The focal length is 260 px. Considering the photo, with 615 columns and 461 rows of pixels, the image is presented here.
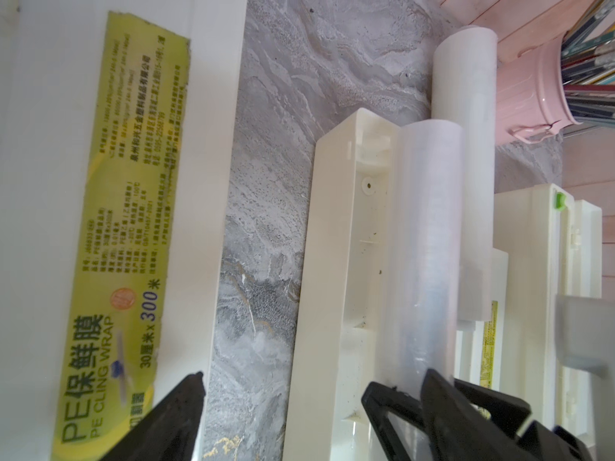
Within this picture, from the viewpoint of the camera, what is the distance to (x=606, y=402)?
98 millimetres

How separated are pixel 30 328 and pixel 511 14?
0.60 meters

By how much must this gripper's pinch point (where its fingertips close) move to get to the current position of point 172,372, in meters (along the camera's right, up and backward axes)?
(-0.058, -0.004, -0.014)

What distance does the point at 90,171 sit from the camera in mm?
98

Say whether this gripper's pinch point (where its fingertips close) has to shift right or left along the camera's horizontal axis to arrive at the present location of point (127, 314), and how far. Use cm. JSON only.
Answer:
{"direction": "left", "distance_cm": 7.2}

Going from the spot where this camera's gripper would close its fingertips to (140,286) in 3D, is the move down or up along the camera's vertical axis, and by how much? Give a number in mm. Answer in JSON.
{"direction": "up", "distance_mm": 32}

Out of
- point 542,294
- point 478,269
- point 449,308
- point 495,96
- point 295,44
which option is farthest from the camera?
point 542,294

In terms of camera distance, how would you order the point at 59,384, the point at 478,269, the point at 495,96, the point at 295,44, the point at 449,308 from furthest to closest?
the point at 495,96 > the point at 478,269 > the point at 295,44 > the point at 449,308 > the point at 59,384

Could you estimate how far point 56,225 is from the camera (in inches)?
3.65

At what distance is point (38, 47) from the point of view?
0.09m

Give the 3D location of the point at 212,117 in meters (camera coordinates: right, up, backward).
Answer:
(-0.043, 0.048, -0.119)

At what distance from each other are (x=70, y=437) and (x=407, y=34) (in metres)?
0.42

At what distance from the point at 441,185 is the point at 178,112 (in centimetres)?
16.1

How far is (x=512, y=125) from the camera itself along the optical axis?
0.30m

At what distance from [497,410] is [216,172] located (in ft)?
0.69

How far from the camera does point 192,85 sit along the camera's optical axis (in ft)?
0.38

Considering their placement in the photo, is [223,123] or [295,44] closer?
[223,123]

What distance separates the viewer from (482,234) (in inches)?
10.47

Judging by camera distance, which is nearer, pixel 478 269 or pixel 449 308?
pixel 449 308

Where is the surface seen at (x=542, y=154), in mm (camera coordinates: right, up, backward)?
(461, 140, -500)

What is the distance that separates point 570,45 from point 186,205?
1.229 ft

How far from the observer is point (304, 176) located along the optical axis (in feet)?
0.79

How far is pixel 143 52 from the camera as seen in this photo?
10.8 cm

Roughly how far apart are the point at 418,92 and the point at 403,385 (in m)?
0.31

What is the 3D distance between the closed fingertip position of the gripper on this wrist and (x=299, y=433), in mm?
156

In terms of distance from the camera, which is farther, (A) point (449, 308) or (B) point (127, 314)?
(A) point (449, 308)

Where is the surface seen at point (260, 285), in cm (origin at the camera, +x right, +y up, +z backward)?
(-3.9, -4.3, -21.8)
